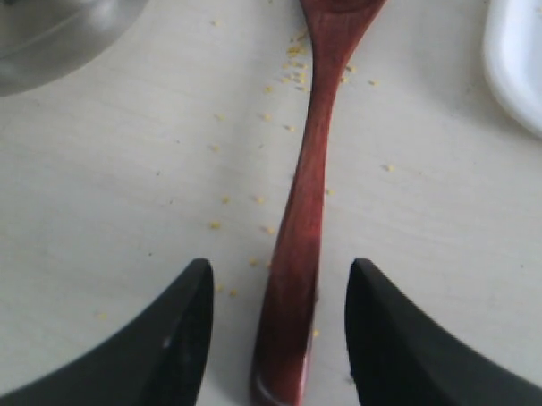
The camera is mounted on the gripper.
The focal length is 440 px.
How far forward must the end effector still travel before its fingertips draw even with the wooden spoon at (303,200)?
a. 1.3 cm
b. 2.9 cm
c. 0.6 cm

b

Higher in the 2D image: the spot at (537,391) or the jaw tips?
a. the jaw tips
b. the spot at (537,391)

a

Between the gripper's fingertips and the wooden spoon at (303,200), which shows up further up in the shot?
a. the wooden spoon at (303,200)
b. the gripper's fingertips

a

